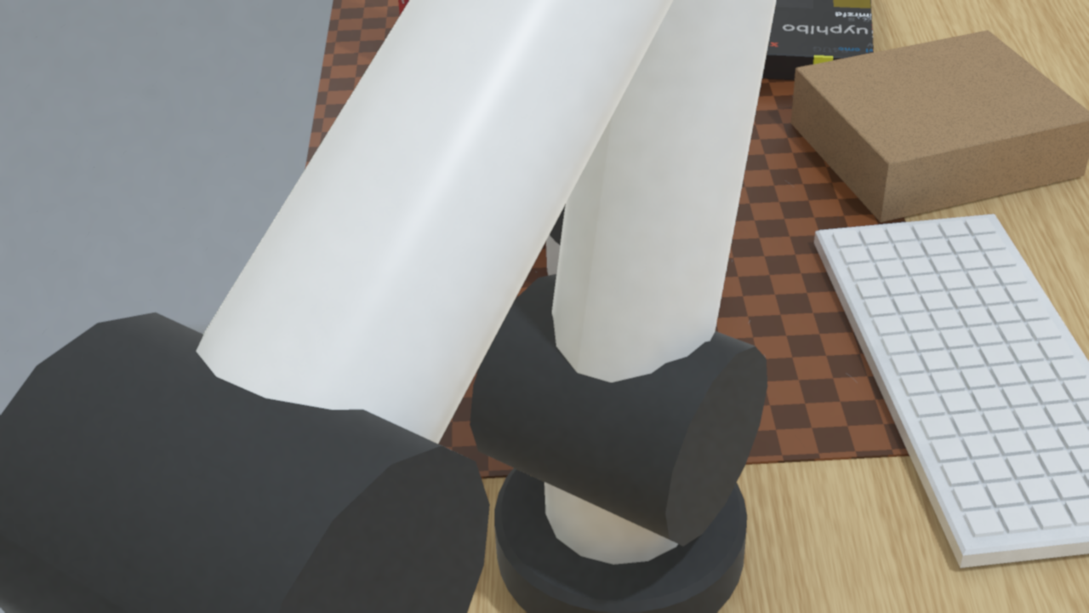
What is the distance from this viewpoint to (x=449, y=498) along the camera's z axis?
404mm

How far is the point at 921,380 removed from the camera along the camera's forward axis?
853 mm

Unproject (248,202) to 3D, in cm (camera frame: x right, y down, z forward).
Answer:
(-49.4, -17.4, 233.6)

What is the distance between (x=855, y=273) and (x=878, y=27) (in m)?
0.39

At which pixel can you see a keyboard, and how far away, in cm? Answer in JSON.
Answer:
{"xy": [973, 380], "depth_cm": 85.2}

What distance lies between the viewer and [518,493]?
766mm

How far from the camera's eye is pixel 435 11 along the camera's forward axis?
451 mm

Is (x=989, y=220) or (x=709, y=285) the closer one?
(x=709, y=285)

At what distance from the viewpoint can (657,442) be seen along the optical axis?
644 millimetres

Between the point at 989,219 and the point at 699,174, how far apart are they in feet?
1.46

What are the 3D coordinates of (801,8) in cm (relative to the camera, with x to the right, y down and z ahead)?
(22.4, -26.1, 122.4)

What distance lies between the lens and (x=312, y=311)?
40.5 centimetres

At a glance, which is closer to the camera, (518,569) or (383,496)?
(383,496)

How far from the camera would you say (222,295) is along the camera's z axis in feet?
7.02

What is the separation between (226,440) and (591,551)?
1.228 feet

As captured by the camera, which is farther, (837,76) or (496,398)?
(837,76)

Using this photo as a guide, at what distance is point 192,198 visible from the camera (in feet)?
7.71

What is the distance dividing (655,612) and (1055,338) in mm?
346
